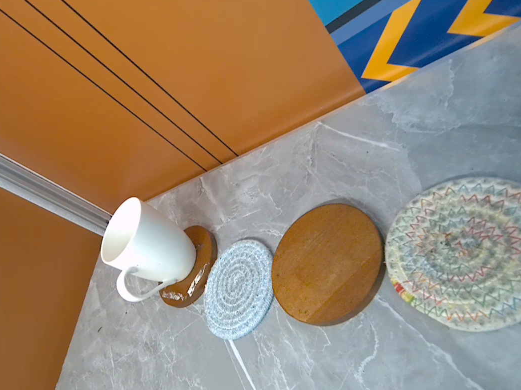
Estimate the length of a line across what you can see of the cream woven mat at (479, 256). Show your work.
Actual size ≈ 10.6 cm
Edges: (479, 176), (479, 332)
Size in the image = 332 - 176 = 156 px
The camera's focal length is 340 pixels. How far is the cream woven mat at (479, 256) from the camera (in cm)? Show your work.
Depth = focal length * actual size / size in the image = 340 * 10.6 / 156 = 23.1 cm
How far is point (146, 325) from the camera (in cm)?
48.9
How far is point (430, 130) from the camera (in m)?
0.298
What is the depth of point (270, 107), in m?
0.441
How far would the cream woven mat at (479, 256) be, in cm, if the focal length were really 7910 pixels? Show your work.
Depth = focal length * actual size / size in the image = 7910 * 10.6 / 156 = 537.5 cm
